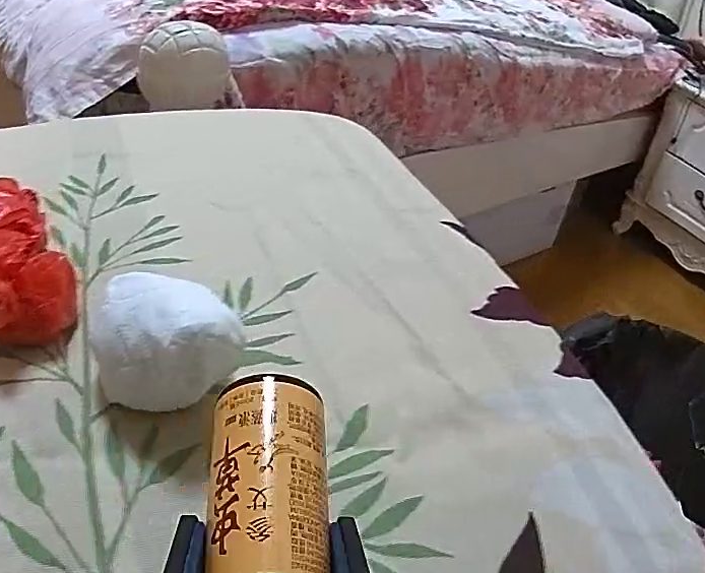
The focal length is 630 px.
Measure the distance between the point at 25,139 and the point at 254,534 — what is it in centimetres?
32.8

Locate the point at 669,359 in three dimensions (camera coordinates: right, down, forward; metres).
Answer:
(0.247, 0.047, 0.440)

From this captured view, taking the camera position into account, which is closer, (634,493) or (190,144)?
(634,493)

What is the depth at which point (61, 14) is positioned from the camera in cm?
63.4

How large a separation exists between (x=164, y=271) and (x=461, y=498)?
15.0 cm

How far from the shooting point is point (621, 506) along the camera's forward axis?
0.207 m

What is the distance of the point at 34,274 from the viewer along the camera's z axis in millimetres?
193

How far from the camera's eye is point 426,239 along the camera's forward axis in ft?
1.057

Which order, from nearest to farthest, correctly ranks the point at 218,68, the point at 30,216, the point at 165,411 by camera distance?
the point at 165,411 < the point at 30,216 < the point at 218,68

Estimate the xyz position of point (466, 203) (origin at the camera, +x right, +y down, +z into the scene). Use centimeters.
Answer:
(22.3, -16.4, 120.7)

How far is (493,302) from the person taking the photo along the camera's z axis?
291mm

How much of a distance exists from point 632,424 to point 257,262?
326 millimetres

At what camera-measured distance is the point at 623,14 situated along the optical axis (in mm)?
1576

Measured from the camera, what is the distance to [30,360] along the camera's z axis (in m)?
0.198

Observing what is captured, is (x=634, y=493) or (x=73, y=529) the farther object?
(x=634, y=493)

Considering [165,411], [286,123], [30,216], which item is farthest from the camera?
[286,123]

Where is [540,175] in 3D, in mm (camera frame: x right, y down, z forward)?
(433, -262, 1384)

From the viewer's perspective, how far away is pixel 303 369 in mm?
223

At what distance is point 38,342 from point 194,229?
0.100 metres

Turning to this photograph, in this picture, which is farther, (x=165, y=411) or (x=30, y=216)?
(x=30, y=216)

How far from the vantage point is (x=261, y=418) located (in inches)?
4.65

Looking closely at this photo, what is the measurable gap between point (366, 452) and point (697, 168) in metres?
1.876

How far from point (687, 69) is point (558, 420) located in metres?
1.912
